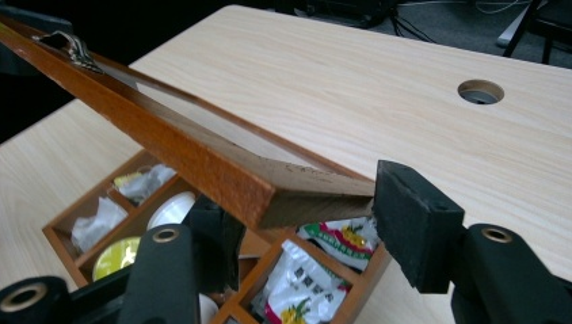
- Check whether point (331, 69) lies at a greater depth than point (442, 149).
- Yes
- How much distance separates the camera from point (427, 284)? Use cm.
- 7.3cm
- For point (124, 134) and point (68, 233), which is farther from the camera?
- Point (124, 134)
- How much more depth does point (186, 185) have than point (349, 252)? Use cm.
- 7.6cm
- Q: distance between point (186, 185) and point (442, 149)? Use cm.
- 26.7cm
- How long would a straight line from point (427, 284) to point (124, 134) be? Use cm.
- 44.3cm
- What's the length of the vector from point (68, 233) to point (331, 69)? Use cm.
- 37.8cm
